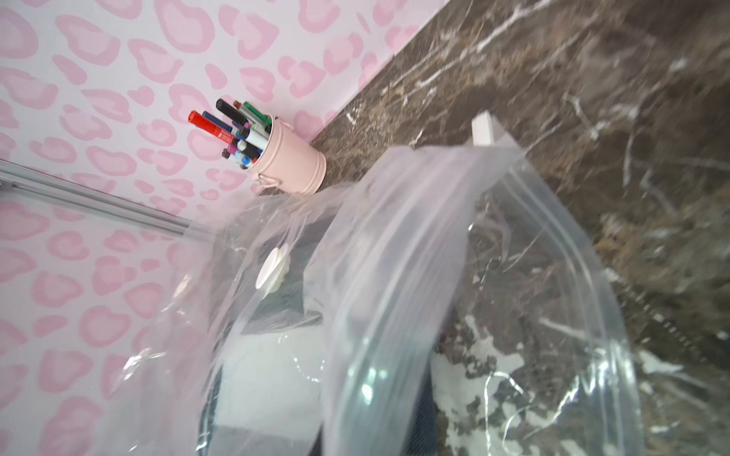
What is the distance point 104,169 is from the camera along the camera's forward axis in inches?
19.31

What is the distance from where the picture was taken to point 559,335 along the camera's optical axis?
0.200 m

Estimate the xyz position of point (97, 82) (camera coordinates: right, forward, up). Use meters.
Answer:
(-0.393, 0.386, 0.206)

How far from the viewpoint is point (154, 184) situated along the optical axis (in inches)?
21.40

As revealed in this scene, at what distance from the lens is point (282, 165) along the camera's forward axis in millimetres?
394

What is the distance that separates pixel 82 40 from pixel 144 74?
0.068m

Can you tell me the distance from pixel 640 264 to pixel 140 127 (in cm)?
67.1

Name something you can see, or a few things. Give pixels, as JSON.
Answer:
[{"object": "small white slider clip", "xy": [484, 126]}]

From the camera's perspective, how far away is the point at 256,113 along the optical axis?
38.5 cm

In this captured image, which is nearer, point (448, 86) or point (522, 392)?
point (522, 392)

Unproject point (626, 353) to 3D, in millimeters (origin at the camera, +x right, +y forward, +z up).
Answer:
(187, 176, -82)

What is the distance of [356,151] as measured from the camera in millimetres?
417

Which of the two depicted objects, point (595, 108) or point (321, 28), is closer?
point (595, 108)

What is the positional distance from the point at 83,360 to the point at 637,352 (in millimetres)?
717

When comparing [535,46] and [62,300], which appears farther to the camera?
[62,300]

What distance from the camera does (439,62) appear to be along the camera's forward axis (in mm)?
359

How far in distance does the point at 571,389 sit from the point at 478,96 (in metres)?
0.284

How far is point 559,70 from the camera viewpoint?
257mm
